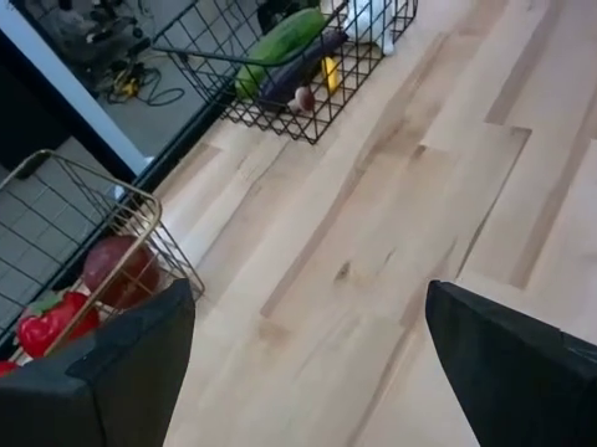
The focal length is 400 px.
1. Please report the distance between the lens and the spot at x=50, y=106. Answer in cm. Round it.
About 151 cm.
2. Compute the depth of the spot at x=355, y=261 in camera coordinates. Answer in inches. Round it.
About 14 in.
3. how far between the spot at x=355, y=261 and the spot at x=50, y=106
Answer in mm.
About 1622 mm.
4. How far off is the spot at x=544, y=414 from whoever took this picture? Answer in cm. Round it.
About 7 cm.
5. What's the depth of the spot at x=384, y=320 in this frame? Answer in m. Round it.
About 0.31 m.
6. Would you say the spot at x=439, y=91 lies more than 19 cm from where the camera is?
Yes.
